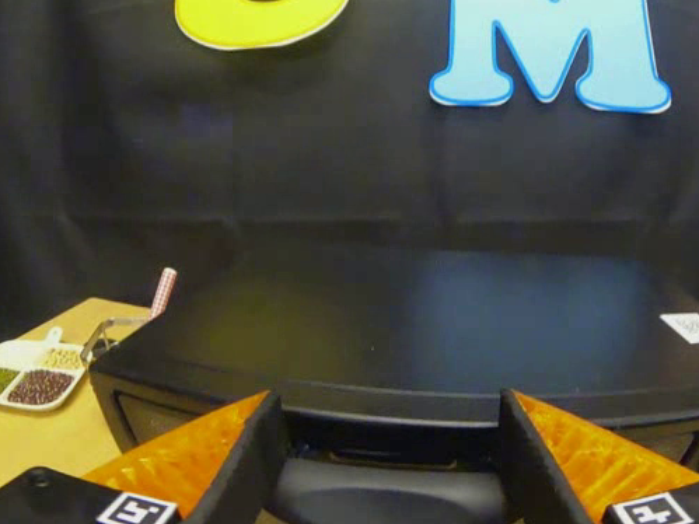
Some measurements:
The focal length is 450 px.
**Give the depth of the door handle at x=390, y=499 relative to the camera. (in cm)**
12.4 centimeters.

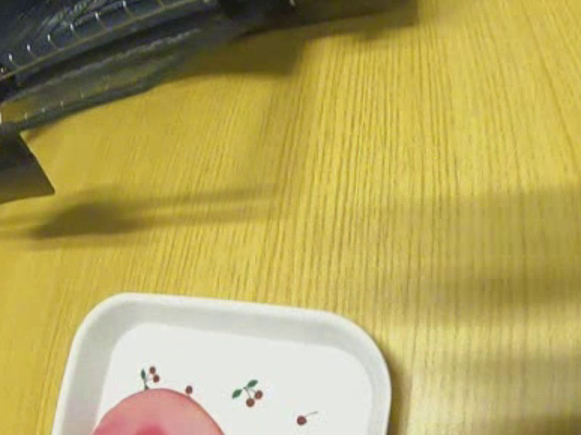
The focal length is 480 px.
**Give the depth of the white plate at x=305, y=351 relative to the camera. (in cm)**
17.4 centimeters.

